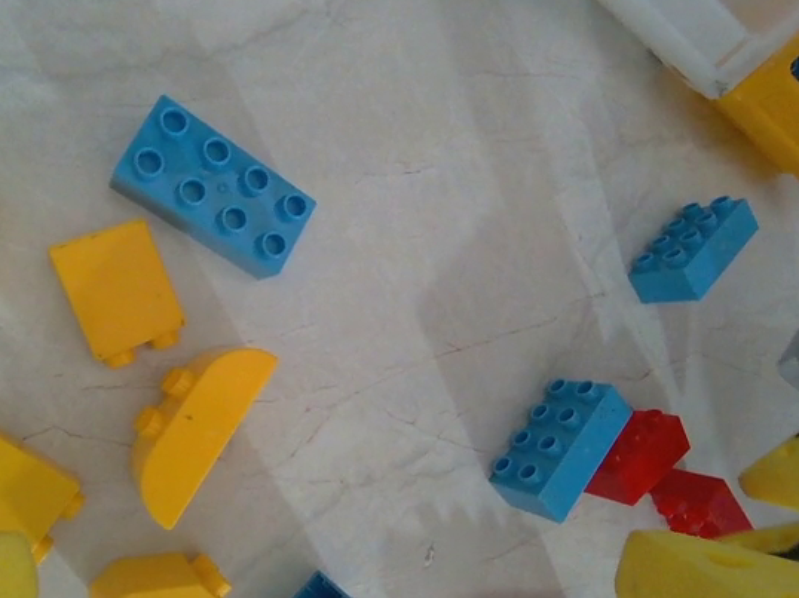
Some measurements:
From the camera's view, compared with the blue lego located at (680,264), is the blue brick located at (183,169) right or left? left
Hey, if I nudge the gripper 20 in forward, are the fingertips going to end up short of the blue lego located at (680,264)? No.
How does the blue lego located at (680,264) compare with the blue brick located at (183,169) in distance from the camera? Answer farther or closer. farther
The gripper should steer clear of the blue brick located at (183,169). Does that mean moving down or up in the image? down
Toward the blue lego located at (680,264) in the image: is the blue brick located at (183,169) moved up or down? down
